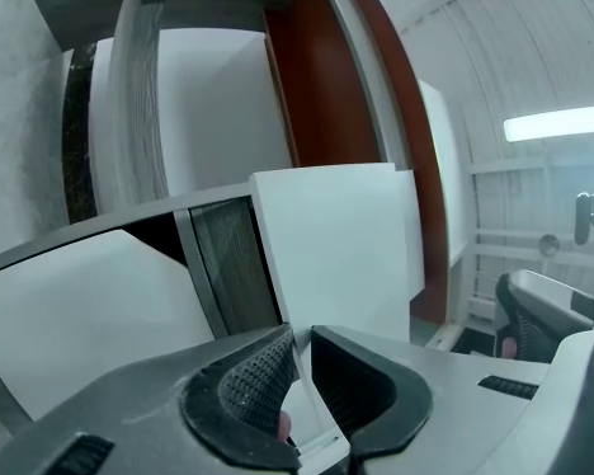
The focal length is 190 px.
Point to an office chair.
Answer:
[541, 307]

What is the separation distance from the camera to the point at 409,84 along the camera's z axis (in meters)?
0.231

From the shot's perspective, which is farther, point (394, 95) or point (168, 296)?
point (394, 95)

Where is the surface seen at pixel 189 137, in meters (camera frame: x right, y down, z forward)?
(-0.281, -0.259, 0.428)

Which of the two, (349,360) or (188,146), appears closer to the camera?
(349,360)

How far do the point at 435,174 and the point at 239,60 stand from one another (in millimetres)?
680

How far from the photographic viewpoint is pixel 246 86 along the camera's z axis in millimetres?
500

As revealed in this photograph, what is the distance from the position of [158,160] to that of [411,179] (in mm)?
548

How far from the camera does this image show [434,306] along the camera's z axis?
0.309m

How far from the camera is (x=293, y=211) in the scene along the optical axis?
0.105 m

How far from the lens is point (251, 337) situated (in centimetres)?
9.0

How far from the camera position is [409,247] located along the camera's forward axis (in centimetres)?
25.2

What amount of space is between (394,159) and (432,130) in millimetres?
86

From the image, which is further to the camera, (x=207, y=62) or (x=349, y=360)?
(x=207, y=62)

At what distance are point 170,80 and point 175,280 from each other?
23.63 inches

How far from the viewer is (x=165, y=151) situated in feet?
1.329

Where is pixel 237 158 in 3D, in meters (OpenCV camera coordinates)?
(-0.165, -0.221, 0.497)

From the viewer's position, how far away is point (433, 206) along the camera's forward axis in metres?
0.271
